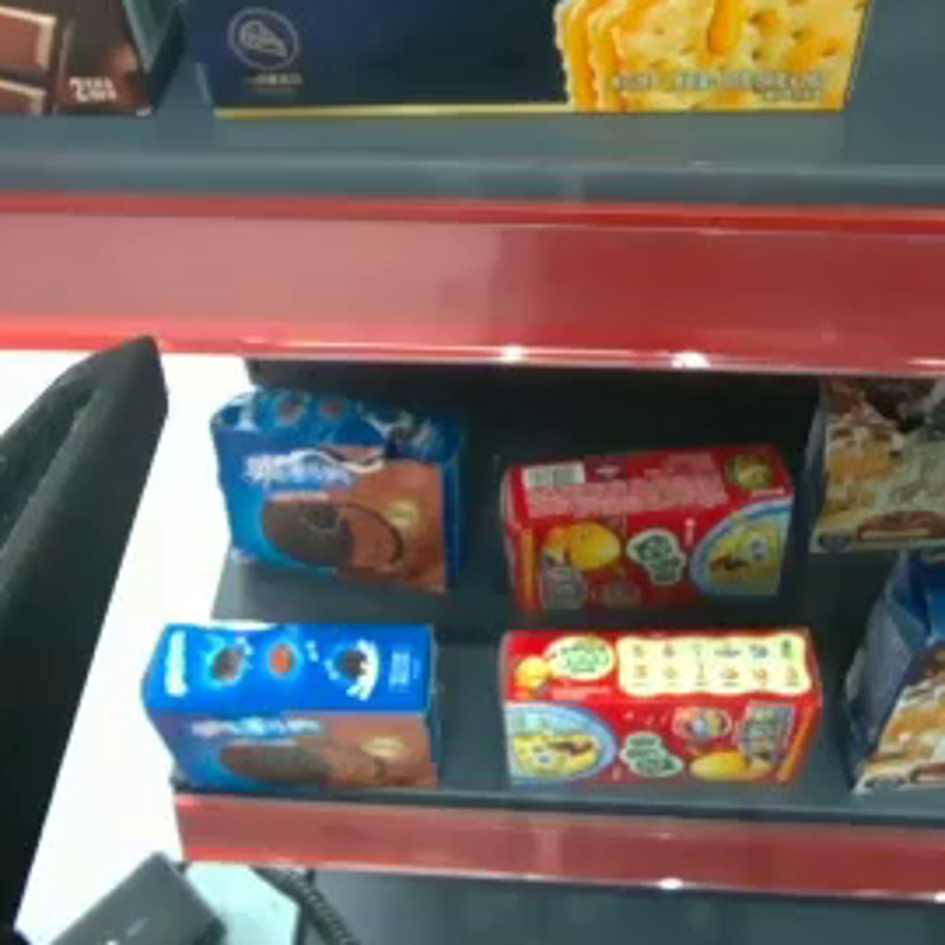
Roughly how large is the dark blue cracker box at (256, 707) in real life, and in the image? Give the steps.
Physical span ≈ 12.9 cm
Endpoints: (145, 707), (432, 707)
Apparent span = 432 - 145 = 287 px
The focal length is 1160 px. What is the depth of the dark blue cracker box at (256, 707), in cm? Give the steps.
Distance = focal length · physical span / apparent span = 1160 · 12.9 / 287 = 52.1 cm
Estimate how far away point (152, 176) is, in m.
0.26
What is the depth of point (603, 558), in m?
0.58
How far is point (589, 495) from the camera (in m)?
0.57
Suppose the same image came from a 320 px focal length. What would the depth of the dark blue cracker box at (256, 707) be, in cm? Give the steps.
Distance = focal length · physical span / apparent span = 320 · 12.9 / 287 = 14.4 cm
